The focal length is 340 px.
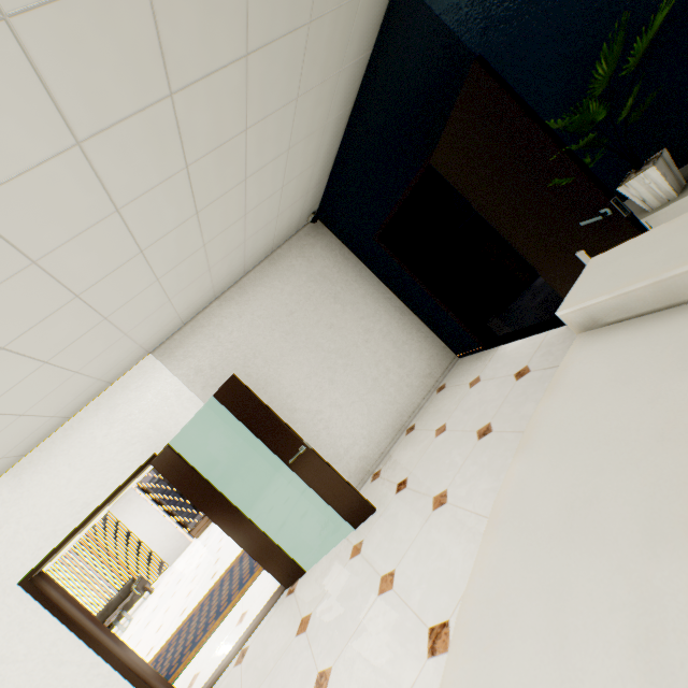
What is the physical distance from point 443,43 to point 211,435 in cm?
424

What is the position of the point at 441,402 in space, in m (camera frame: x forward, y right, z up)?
(4.44, 1.26, -0.76)

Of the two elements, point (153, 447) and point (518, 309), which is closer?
point (153, 447)

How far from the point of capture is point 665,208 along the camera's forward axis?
6.15 feet

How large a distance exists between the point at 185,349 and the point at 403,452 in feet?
9.60

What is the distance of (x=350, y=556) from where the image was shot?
3324 mm

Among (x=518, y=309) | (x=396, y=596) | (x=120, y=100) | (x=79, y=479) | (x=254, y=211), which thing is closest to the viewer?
(x=120, y=100)

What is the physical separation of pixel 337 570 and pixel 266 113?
3925 mm

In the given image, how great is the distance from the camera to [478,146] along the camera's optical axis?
2.31 metres

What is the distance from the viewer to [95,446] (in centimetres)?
370

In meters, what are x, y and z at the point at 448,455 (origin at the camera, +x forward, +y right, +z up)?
(3.33, 1.01, -1.08)

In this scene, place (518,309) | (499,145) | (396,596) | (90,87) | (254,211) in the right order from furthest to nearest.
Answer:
1. (518,309)
2. (254,211)
3. (396,596)
4. (499,145)
5. (90,87)

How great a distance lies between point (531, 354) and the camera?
3.56 m

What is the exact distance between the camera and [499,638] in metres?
0.52

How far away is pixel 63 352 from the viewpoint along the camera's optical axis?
2.64 meters

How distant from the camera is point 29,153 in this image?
139 cm

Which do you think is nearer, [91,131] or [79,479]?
[91,131]

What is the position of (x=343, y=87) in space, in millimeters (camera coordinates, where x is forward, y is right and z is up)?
(2906, -5, 2166)

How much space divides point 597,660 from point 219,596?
21.8ft

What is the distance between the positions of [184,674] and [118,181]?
560cm

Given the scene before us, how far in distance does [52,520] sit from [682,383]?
485 centimetres

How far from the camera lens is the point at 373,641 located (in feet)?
7.52

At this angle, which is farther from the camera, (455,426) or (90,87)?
(455,426)
